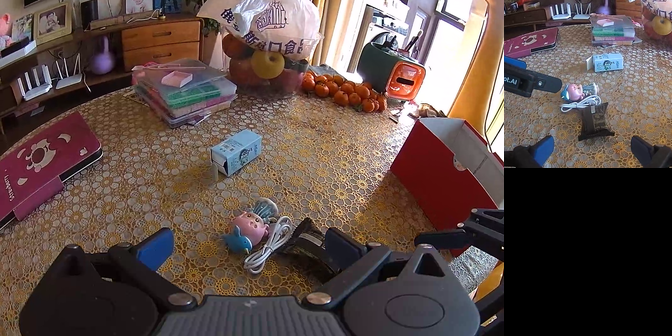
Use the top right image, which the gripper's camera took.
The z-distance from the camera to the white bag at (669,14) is 36.6 cm.
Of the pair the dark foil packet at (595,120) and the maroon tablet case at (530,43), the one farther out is the maroon tablet case.
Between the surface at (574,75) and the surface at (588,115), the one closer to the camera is the surface at (588,115).
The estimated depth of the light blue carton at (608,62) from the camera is 36.0 cm.
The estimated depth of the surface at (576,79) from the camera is 36.1 cm.
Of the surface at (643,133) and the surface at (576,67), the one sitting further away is the surface at (576,67).
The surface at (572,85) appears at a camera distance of 29.7 cm.
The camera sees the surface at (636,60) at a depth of 40.7 cm.
